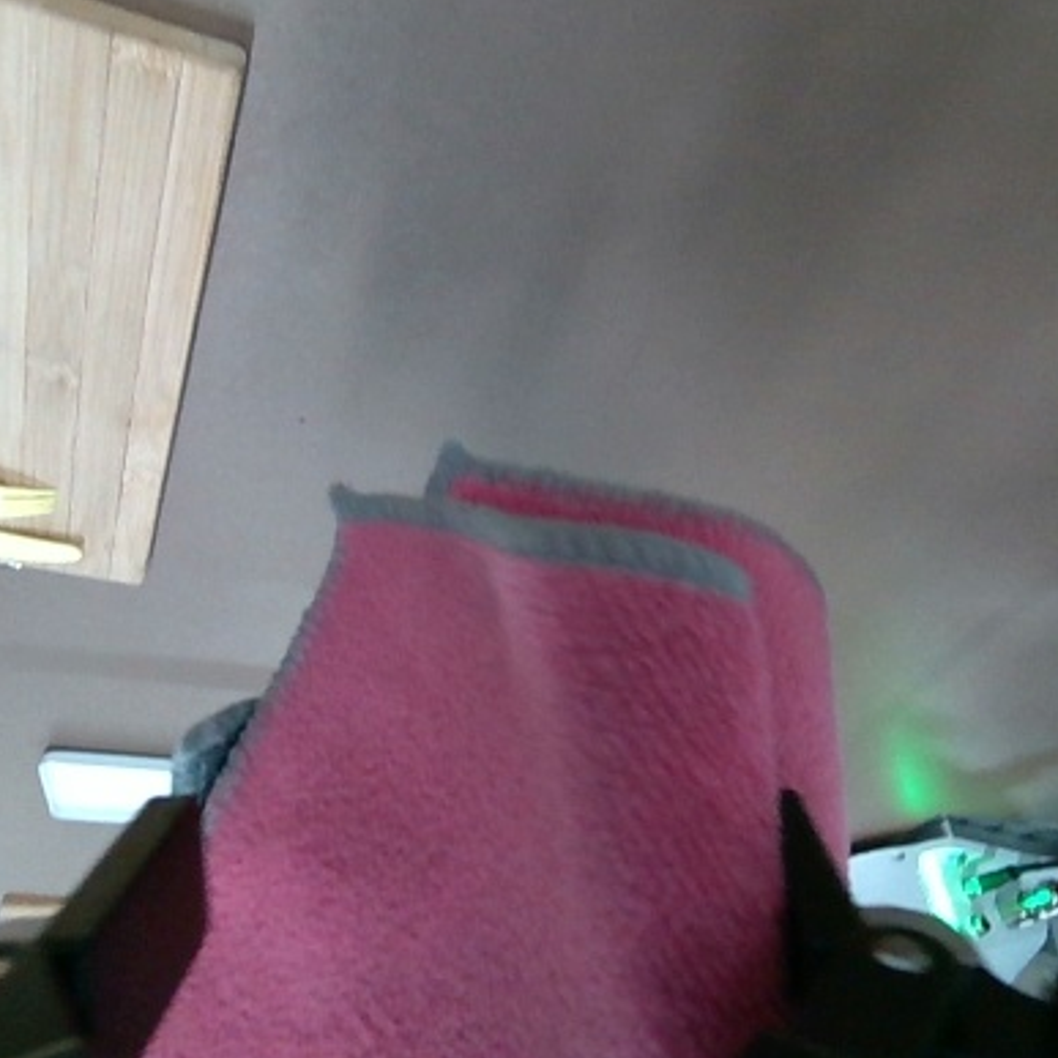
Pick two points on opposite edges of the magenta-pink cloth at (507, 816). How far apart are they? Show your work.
Physical size ≈ 7.9 cm
Edges: (241, 744), (779, 891)
Size in the image = √((779 - 241)² + (891 - 744)²) = 558 px
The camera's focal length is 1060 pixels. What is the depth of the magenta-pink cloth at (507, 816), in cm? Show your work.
Depth = focal length · physical size / size in the image = 1060 · 7.9 / 558 = 15.0 cm
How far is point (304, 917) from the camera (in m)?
0.14
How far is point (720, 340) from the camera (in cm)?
47.7
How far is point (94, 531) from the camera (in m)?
0.55
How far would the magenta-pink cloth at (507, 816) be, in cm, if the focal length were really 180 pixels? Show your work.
Depth = focal length · physical size / size in the image = 180 · 7.9 / 558 = 2.5 cm
